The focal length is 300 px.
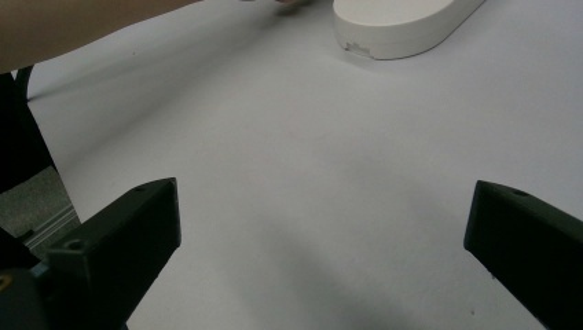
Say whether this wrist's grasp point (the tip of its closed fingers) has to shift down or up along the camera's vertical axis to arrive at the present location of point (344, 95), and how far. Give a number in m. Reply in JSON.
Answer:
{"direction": "up", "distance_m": 0.060}

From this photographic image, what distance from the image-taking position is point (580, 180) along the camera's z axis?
14.9cm

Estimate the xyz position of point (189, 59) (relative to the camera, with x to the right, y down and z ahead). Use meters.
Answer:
(-0.112, -0.116, 0.328)

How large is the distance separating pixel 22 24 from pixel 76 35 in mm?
32

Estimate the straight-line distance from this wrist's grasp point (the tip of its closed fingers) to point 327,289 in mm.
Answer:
68

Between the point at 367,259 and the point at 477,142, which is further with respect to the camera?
the point at 477,142

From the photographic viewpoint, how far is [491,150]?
0.171 m

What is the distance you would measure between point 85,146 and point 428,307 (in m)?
0.305

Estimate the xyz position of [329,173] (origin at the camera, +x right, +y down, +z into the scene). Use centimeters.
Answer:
(2.4, 0.6, 19.1)

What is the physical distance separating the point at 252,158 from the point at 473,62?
0.575 feet

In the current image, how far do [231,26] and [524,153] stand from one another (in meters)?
0.313

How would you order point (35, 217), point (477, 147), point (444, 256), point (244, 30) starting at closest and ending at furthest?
point (444, 256) → point (477, 147) → point (244, 30) → point (35, 217)

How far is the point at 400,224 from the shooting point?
0.524ft

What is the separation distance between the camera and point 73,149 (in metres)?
0.282

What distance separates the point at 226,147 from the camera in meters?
0.231

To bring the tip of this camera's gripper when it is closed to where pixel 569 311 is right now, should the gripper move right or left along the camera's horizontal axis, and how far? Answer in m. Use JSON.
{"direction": "right", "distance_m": 0.050}

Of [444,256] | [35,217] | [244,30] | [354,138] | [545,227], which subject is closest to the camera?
[545,227]

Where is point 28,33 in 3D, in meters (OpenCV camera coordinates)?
(-0.198, -0.099, 0.224)

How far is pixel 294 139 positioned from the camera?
0.217m

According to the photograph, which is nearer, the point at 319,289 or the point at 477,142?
the point at 319,289

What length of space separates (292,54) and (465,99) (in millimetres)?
155

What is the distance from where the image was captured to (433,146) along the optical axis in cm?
18.3

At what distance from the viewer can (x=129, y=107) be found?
0.301 m

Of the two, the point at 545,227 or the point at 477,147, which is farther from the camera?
the point at 477,147

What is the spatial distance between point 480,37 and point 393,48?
0.067 metres

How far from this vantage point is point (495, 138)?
0.574 feet

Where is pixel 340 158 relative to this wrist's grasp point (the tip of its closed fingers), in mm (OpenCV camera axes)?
(23, -10, 83)
